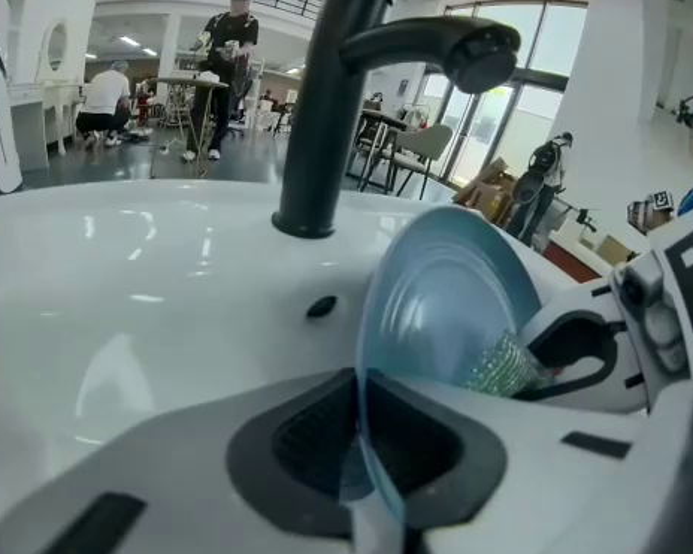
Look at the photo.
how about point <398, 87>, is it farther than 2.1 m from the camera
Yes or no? Yes.
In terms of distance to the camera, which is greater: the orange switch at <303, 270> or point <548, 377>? I'd need a view that shows the orange switch, and this one doesn't.
